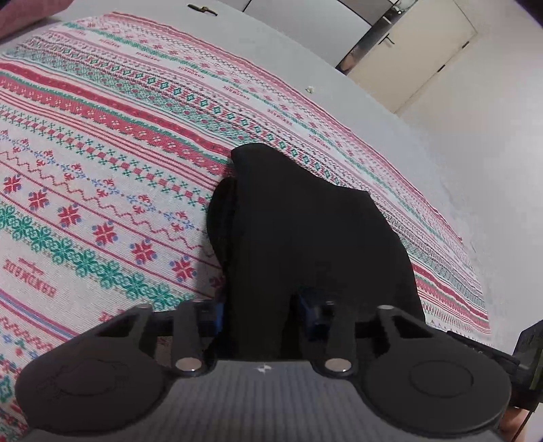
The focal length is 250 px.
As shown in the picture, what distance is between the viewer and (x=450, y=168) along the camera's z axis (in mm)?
1566

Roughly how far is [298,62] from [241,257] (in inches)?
30.44

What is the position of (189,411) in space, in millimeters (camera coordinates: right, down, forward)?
(-16, 39, 44)

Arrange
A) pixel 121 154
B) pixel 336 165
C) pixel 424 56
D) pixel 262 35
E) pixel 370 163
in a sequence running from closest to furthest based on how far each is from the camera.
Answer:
pixel 121 154 → pixel 336 165 → pixel 370 163 → pixel 262 35 → pixel 424 56

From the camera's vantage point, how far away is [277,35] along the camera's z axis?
84.6 centimetres

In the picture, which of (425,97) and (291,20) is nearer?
(291,20)

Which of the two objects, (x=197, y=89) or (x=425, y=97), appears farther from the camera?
(x=425, y=97)

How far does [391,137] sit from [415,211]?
430 mm

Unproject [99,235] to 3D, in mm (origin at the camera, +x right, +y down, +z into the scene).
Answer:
(-102, 2, 134)

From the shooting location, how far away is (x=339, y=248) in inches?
8.40

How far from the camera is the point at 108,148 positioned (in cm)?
16.5

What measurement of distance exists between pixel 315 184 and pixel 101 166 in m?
0.20

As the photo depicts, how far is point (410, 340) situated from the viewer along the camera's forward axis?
6.5 cm

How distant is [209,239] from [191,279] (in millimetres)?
33

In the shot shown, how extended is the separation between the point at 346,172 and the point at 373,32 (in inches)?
74.07

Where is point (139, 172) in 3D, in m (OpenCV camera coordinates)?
(-0.094, -0.045, 0.172)

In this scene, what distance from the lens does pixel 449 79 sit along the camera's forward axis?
5.551ft

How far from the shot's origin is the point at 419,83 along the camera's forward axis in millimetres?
1958

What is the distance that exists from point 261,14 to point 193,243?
1.99 m

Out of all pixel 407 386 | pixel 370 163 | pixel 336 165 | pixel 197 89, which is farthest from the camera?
pixel 370 163

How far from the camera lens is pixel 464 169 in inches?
56.21

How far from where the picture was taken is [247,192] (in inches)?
7.41

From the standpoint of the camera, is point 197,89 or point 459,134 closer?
point 197,89
